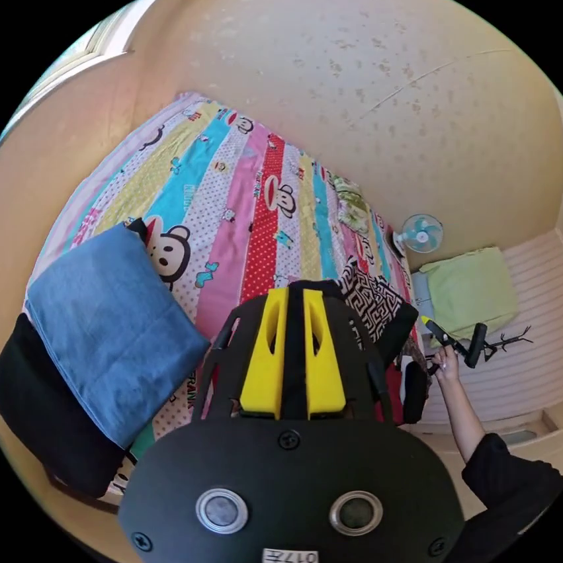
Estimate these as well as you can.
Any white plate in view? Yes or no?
no
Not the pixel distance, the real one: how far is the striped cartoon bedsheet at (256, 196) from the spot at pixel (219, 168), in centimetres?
17.5 cm
